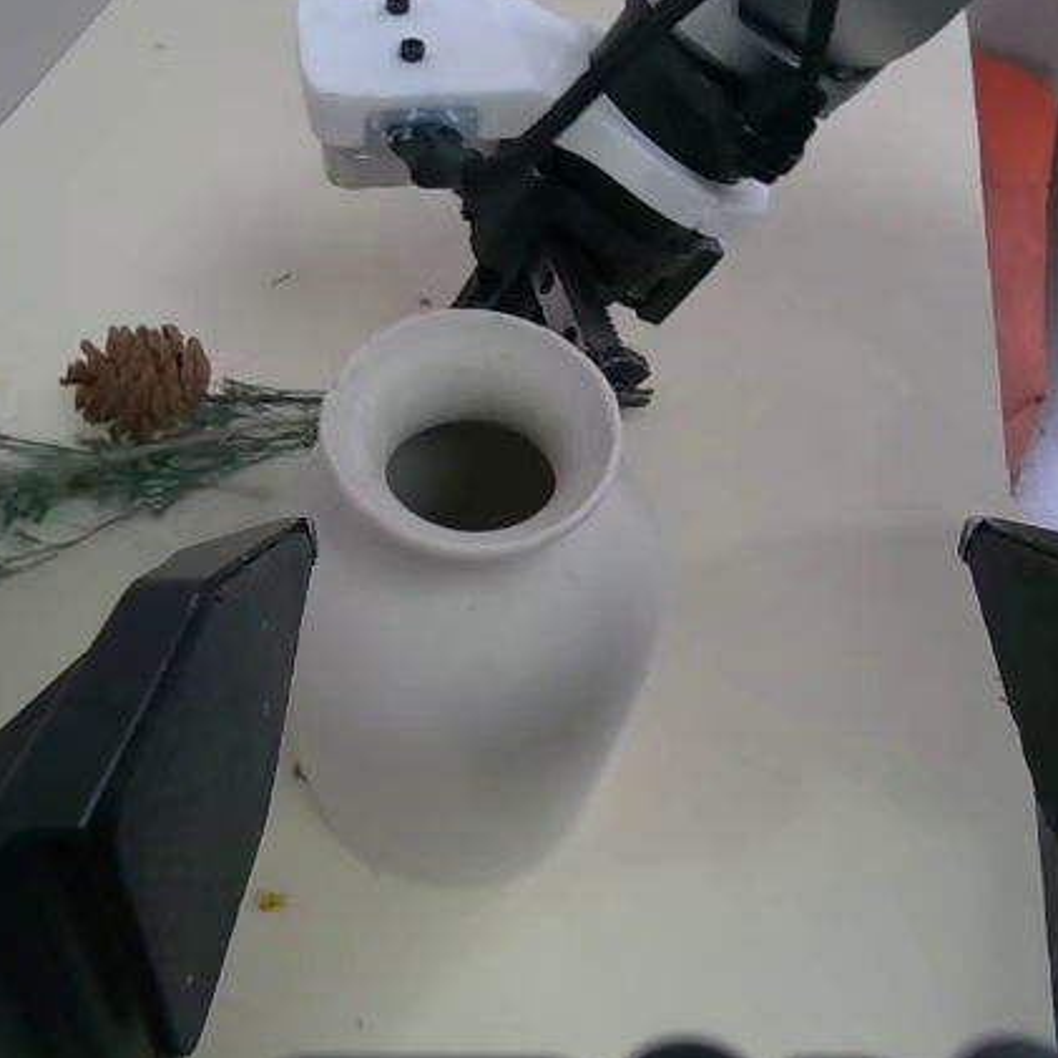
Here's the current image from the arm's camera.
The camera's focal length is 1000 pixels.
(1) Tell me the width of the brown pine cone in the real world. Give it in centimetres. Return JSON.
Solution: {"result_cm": 4.2}
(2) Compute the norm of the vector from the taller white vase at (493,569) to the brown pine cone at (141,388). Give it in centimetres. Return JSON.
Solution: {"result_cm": 19.6}
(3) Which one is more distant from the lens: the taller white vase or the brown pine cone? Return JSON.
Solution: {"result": "brown pine cone"}
